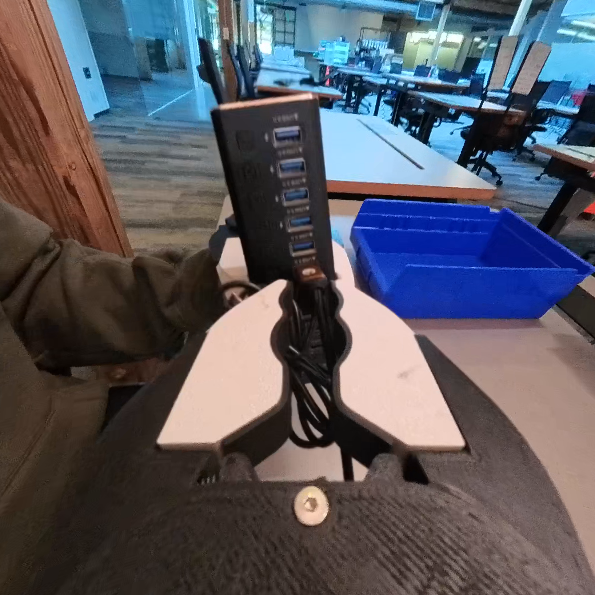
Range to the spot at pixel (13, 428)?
0.24 meters
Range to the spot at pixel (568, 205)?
2.08 meters
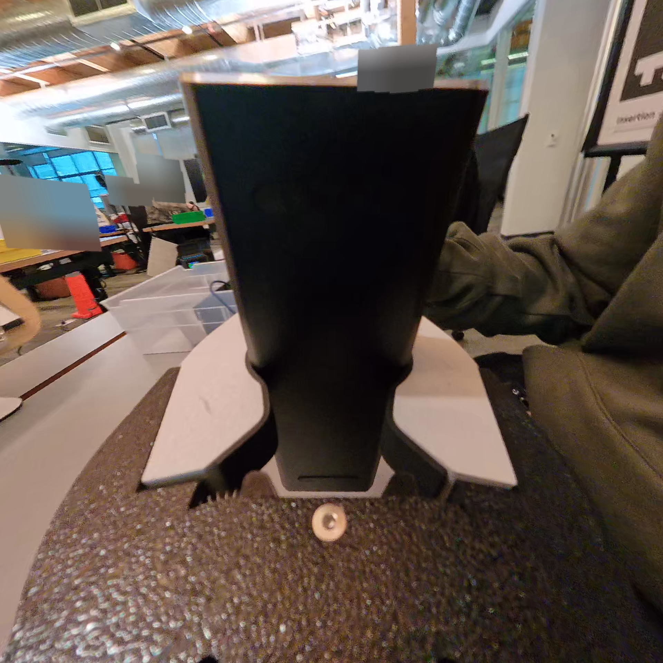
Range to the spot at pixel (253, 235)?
0.06 meters
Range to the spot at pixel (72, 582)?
0.05 meters
